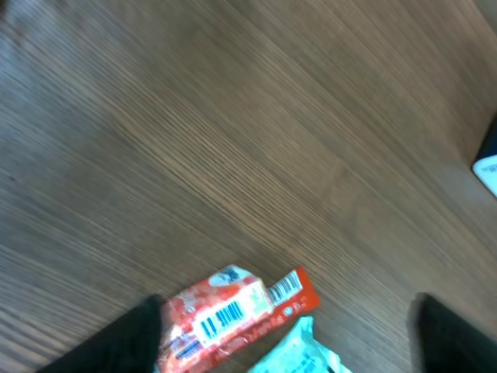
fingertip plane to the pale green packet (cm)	10.2
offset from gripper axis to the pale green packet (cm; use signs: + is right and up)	0.6, -15.2
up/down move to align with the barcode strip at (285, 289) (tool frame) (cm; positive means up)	-11.5
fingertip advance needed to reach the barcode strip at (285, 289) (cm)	13.7
